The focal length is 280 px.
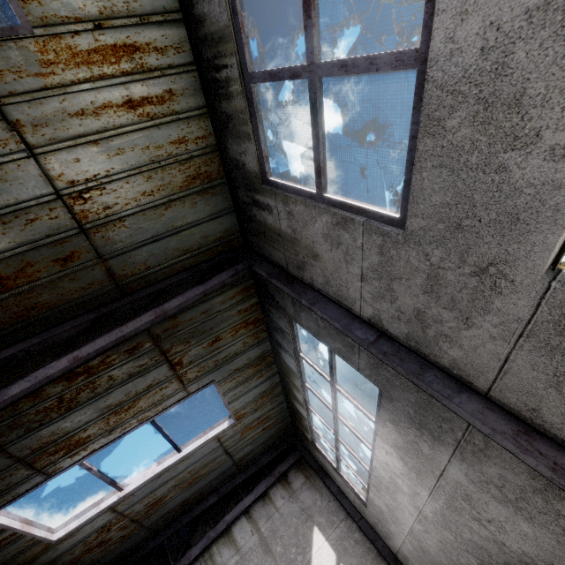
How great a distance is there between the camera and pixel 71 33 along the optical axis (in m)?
2.89

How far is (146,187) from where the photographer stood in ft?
12.8

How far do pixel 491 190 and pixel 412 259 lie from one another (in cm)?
79

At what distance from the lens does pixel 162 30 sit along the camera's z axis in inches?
128

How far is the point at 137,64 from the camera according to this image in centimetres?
327

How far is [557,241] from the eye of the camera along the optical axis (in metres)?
1.55

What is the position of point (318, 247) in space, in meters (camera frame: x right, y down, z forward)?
(0.43, -0.42, 3.37)

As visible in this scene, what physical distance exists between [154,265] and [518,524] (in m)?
5.50

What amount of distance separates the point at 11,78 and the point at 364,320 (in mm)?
4463

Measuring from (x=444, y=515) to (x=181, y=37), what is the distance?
23.8 ft

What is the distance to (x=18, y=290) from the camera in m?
3.69

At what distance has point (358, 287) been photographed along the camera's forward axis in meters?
3.12

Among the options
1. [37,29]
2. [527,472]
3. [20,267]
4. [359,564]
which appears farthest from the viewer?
[359,564]

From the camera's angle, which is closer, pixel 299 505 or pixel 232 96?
pixel 232 96

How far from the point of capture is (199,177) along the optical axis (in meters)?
4.22

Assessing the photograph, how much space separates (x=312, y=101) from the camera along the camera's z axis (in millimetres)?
2482

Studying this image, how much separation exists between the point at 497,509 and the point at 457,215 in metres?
3.36

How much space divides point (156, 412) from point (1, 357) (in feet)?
9.97

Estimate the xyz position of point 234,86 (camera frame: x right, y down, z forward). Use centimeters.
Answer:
(-53, -218, 314)

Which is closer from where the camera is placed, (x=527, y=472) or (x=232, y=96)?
(x=527, y=472)

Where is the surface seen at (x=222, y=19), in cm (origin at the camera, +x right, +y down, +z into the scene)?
(-59, -258, 278)

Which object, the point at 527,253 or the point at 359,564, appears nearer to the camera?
the point at 527,253

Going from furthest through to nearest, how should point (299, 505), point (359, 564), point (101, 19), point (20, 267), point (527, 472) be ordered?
point (299, 505), point (359, 564), point (20, 267), point (101, 19), point (527, 472)
